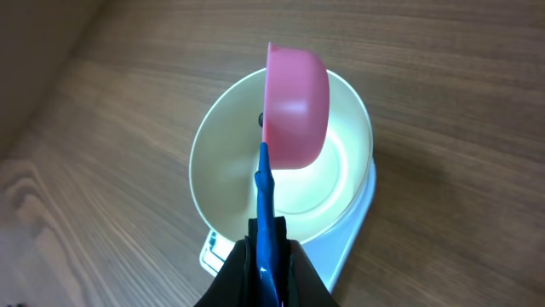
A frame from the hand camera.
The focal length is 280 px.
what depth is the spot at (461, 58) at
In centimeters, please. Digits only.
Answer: 29
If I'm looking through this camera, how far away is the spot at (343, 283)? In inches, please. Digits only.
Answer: 11
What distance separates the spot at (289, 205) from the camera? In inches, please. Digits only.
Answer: 11
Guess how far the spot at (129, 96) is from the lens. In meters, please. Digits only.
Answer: 0.54
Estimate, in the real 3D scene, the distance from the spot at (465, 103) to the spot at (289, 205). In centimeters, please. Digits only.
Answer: 20
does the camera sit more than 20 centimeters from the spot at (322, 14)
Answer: Yes
